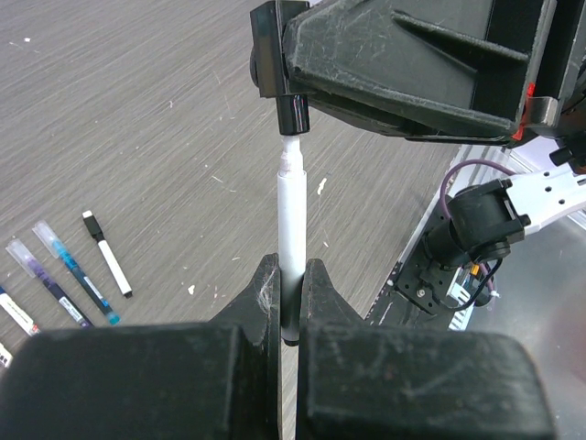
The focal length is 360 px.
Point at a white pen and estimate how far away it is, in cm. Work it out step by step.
Pixel: (92, 225)
Endpoints: (85, 211), (129, 297)
Span in the image = √((129 − 85)² + (297 − 211)²) = 97 px
Real span ≈ 11.1 cm
Depth = focal length × real span / span in the image = 360 × 11.1 / 97 = 41.2 cm
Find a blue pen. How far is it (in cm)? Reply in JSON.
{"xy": [46, 234], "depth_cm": 38.8}
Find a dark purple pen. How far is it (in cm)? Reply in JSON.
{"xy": [16, 249], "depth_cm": 37.4}
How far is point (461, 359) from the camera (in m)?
0.038
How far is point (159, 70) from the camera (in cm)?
53.2
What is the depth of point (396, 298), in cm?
48.5
